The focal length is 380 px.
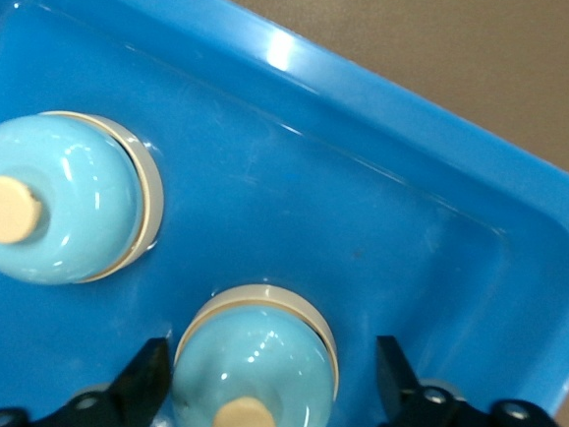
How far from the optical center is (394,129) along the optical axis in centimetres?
11.9

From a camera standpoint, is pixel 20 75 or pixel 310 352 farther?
pixel 20 75

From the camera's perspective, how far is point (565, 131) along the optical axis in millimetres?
145

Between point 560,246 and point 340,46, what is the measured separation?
0.353 ft

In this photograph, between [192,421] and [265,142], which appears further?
[265,142]

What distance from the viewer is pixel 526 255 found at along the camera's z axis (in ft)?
0.461

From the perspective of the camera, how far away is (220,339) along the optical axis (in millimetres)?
122

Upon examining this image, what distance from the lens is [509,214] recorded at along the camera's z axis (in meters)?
0.130

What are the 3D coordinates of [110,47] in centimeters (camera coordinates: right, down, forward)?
(-6.6, -6.3, 14.5)

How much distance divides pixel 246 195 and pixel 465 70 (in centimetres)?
9.9

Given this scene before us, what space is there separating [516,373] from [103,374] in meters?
0.166

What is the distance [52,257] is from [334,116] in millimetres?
100

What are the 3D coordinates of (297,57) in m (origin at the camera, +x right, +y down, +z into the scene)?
(0.004, -0.048, 0.117)

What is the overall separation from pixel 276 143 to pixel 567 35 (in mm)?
118

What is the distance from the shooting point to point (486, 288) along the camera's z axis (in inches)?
5.95

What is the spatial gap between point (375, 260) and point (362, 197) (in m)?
0.026

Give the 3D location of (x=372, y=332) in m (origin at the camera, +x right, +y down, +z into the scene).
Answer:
(0.037, 0.050, 0.158)

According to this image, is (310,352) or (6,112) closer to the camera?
(310,352)

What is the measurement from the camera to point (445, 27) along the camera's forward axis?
142mm

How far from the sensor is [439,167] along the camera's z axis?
12.4cm

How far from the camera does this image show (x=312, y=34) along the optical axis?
145mm
